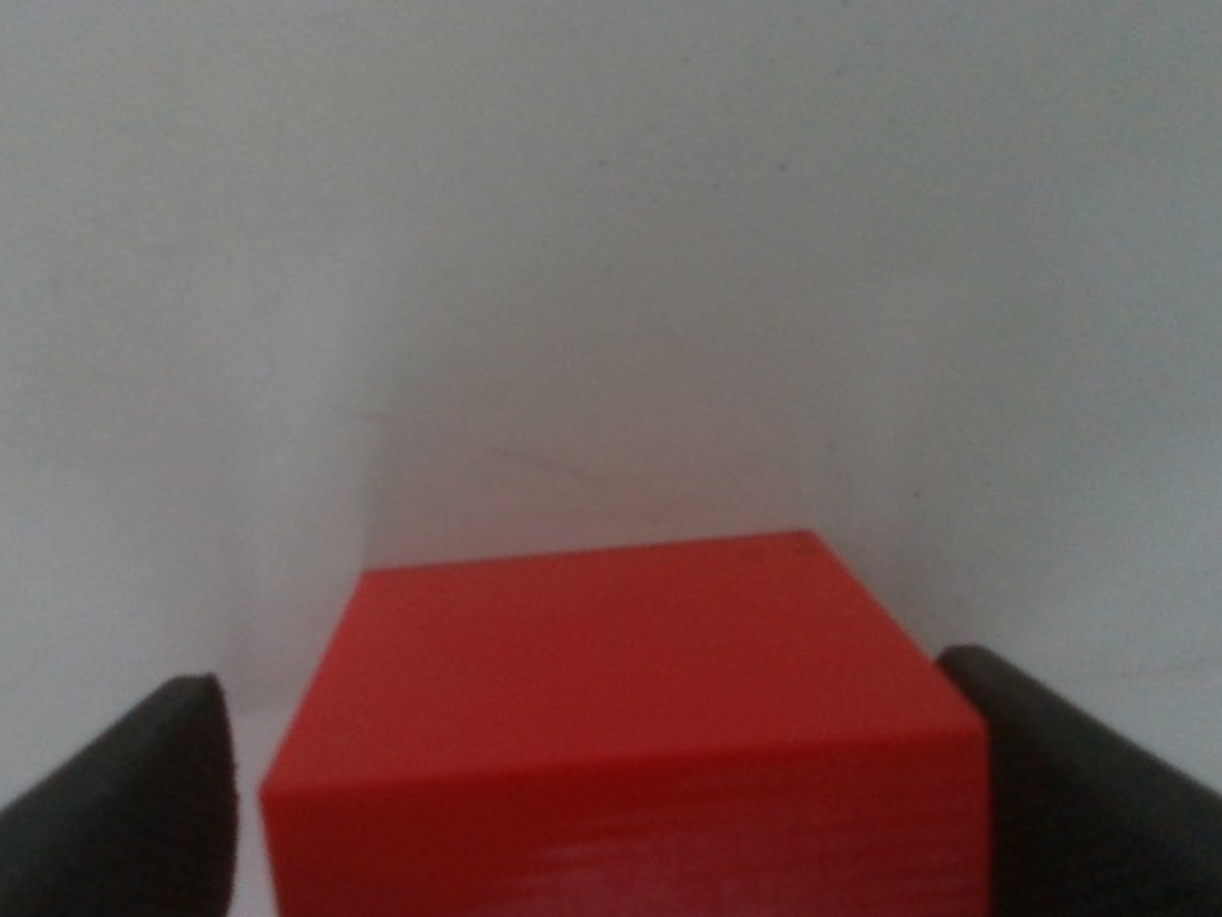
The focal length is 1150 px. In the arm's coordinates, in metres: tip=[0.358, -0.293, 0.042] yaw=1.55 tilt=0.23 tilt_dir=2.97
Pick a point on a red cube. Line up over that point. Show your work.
Red cube: at (614, 727)
Going straight down, the gripper lands at: (601, 741)
Offset right in the image ≈ 0.000 m
Offset up in the image ≈ 0.013 m
Image right, in the arm's axes = (cos(yaw), sin(yaw)) = (cos(1.55), sin(1.55)) = (0.021, 1.000)
Image up, in the arm's axes = (-sin(yaw), cos(yaw)) = (-1.000, 0.021)
Move = offset right * image right + offset up * image up = 0.000 * (0.021, 1.000) + 0.013 * (-1.000, 0.021) = (-0.013, 0.000) m
Goal = tip + move = (0.358, -0.293) + (-0.013, 0.000) = (0.345, -0.293) m
Length of the move = sqrt((-0.013)^2 + 0.000^2) = 0.013 m
Lined up to begin with (within 0.02 m)? 0.013 < 0.02, so yes
